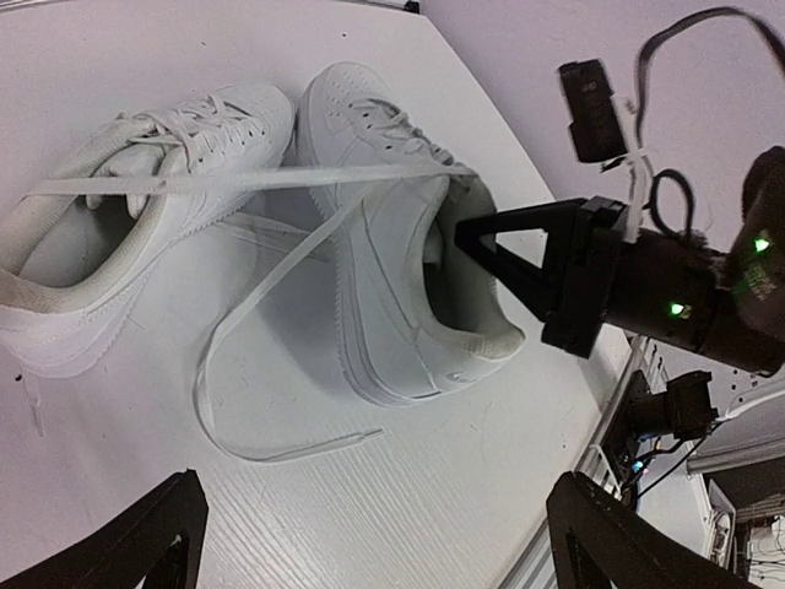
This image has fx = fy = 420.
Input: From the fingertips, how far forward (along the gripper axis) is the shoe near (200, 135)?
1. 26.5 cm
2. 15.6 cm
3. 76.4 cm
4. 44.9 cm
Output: 2
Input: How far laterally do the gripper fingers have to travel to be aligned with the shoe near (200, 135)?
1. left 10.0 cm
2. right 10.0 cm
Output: 1
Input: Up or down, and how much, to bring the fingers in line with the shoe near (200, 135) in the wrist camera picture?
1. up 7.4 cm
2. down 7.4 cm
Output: 1
